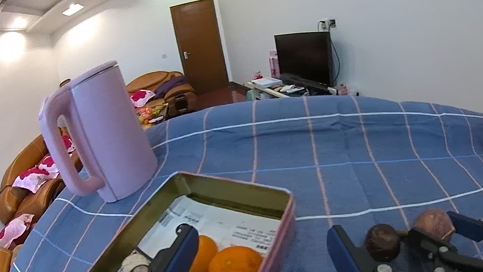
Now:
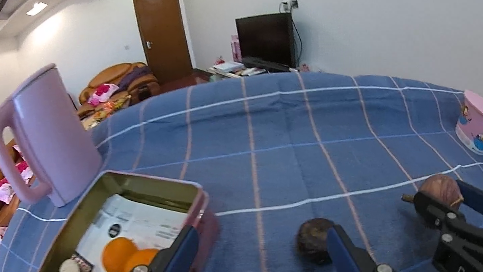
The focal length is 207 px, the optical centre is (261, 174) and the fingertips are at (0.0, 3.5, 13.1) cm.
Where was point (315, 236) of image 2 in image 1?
[382, 238]
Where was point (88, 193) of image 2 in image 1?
[158, 191]
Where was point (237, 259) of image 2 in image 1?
[314, 258]
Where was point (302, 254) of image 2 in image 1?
[370, 253]
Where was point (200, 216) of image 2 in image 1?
[289, 220]
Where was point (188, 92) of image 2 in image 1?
[252, 106]
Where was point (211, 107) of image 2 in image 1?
[276, 122]
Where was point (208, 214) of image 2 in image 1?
[292, 218]
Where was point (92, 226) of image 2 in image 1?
[157, 224]
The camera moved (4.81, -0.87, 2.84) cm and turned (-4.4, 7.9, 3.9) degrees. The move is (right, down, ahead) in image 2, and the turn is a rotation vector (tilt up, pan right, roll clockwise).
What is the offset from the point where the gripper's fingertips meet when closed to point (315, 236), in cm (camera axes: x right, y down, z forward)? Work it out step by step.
Same point in image 1: (382, 238)
Lens distortion: too large to triangulate
Depth ≈ 14.3 cm
Right of the camera ≈ 3.9 cm
Down from the camera ≈ 4.6 cm
Offset = (right, down, depth) - fingertips = (3.9, 4.6, 14.3) - (0.0, 3.5, 13.1) = (3.9, 1.1, 1.2) cm
Is that point where the fingertips would close? maybe
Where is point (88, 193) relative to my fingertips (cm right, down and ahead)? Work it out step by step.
Same point in image 1: (158, 191)
Lens distortion: too large to triangulate
Depth ≈ 16.9 cm
Right of the camera ≈ -19.2 cm
Down from the camera ≈ 2.2 cm
Offset = (right, down, depth) - fingertips = (-19.2, 2.2, 16.9) - (0.0, 3.5, 13.1) = (-19.2, -1.3, 3.8) cm
Is that point where the fingertips would close? no
